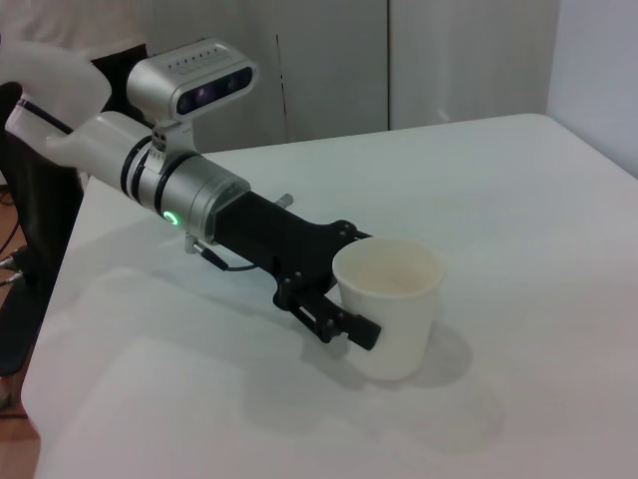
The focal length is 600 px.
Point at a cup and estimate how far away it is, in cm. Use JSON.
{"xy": [389, 276], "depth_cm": 42.6}
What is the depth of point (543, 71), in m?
0.850
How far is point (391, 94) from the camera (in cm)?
171.0
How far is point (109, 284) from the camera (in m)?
0.542
